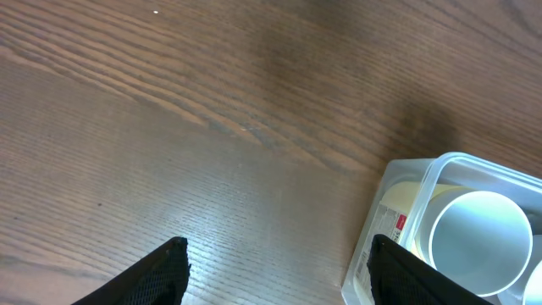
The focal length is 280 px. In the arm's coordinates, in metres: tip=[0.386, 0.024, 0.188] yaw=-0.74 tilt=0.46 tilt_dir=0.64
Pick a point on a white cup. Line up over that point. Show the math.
White cup: at (472, 234)
Going straight down, the gripper lands at: (254, 183)
Offset right in the picture: about 0.187 m
Offset up in the picture: about -0.035 m
Picture right, in the arm's axes = (cos(yaw), sin(yaw)) = (cos(-0.74), sin(-0.74)) = (0.738, -0.674)
Picture up, in the arm's axes = (-sin(yaw), cos(yaw)) = (0.674, 0.738)
Move = offset right * picture right + offset up * picture up = 0.187 * (0.738, -0.674) + (-0.035) * (0.674, 0.738) = (0.114, -0.152) m
New position = tip + move = (0.386, 0.024) + (0.114, -0.152) = (0.500, -0.128) m
Length of the move = sqrt(0.114^2 + (-0.152)^2) = 0.190 m
Already lined up (within 0.02 m)? 0.190 >= 0.02, so no
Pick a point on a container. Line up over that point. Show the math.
Container: at (417, 178)
Going straight down, the gripper lands at: (254, 183)
Offset right in the picture: about 0.132 m
Offset up in the picture: about 0.013 m
Picture right, in the arm's axes = (cos(yaw), sin(yaw)) = (cos(-0.74), sin(-0.74)) = (0.738, -0.674)
Picture up, in the arm's axes = (-sin(yaw), cos(yaw)) = (0.674, 0.738)
Move = offset right * picture right + offset up * picture up = 0.132 * (0.738, -0.674) + 0.013 * (0.674, 0.738) = (0.106, -0.079) m
New position = tip + move = (0.386, 0.024) + (0.106, -0.079) = (0.492, -0.055) m
Length of the move = sqrt(0.106^2 + (-0.079)^2) = 0.132 m
Already lined up (within 0.02 m)? 0.132 >= 0.02, so no
